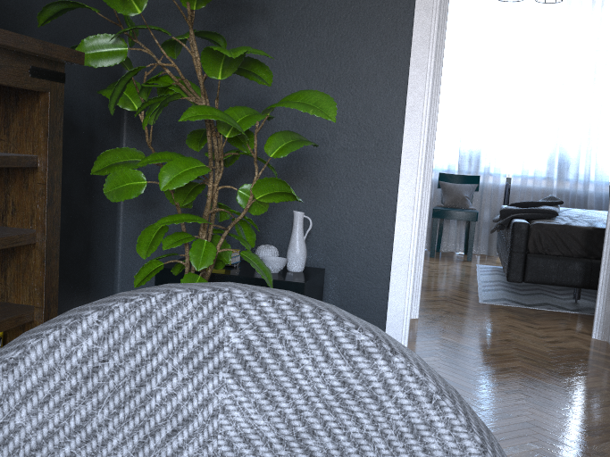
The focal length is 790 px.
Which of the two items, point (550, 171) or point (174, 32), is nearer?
point (174, 32)

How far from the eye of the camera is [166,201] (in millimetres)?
3861

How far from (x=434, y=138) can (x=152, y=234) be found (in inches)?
84.5

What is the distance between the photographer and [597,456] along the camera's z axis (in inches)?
101

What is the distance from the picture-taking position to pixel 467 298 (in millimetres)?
5409

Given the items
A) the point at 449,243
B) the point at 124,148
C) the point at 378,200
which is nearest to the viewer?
the point at 124,148

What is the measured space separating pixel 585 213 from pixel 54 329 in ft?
18.4

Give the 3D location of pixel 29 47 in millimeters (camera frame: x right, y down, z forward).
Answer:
(-746, -489, 2163)

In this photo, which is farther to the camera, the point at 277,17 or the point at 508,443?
the point at 277,17

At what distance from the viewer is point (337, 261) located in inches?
146

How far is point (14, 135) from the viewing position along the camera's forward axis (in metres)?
2.47

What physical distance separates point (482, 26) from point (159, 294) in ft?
25.5

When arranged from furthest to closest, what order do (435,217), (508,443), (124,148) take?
(435,217), (124,148), (508,443)

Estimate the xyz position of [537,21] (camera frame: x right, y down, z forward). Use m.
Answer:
(2.24, -1.99, 7.78)

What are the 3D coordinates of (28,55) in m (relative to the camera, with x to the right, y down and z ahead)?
(-0.78, -0.48, 2.24)

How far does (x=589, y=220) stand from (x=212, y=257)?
3.64 meters

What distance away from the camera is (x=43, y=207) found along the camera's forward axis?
2404 millimetres

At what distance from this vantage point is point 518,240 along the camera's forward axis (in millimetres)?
5224

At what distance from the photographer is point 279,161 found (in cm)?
373

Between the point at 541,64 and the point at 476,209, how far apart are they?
154 centimetres

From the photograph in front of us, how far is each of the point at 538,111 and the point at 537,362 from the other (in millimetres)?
4608

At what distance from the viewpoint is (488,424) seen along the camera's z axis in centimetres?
281

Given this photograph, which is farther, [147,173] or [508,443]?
[147,173]
